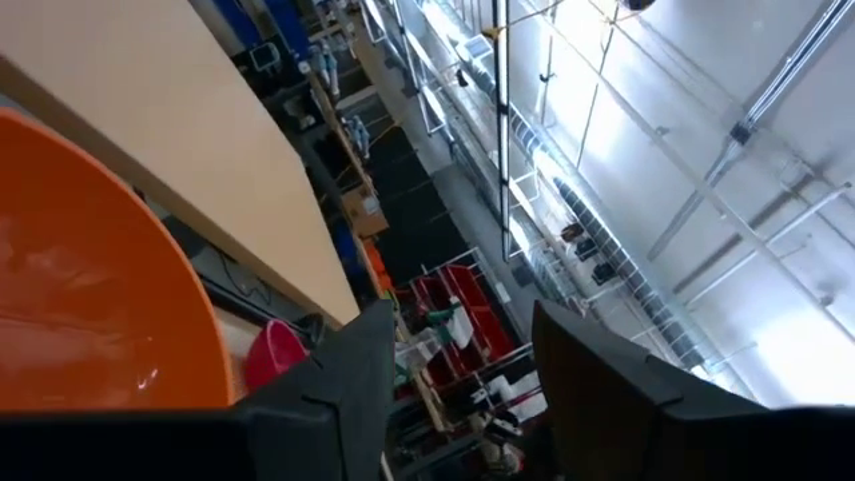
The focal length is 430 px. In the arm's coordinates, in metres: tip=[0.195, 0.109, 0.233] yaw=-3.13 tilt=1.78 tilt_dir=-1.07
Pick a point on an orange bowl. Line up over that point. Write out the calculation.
Orange bowl: pixel (111, 342)
Where the gripper would land: below the picture
Gap right in the picture ≈ -0.074 m
Gap up in the picture ≈ 0.154 m
Picture right, in the arm's axes = (cos(yaw), sin(yaw)) = (cos(-3.13), sin(-3.13)) = (-1.000, -0.012)
Picture up, in the arm's axes = (-sin(yaw), cos(yaw)) = (0.012, -1.000)
Move = gap right × picture right + gap up × picture up = -0.074 × (-1.000, -0.012) + 0.154 × (0.012, -1.000) = (0.076, -0.153) m
New position = tip + move = (0.195, 0.109) + (0.076, -0.153) = (0.271, -0.044) m
Distance to move = √(0.076² + (-0.153)²) = 0.171 m
Lined up already (within 0.02 m)? 0.171 ≥ 0.02, so no
